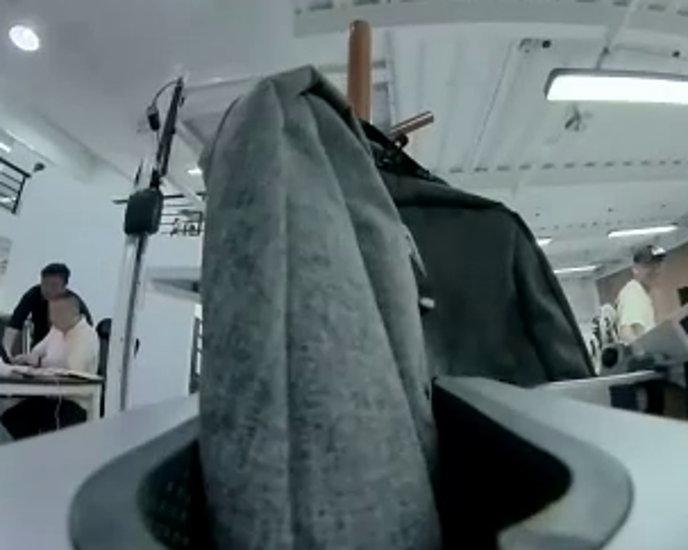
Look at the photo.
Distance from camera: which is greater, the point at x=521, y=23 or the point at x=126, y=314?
The point at x=521, y=23
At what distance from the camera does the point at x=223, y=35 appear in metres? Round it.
1.4 m
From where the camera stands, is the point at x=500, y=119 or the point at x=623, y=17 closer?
The point at x=623, y=17
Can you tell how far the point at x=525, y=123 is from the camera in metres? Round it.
2.1 m
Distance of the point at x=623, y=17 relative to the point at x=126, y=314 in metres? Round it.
2.1 m
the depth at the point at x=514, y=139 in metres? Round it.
2.3 m
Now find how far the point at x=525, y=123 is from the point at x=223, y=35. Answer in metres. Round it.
2.1 m
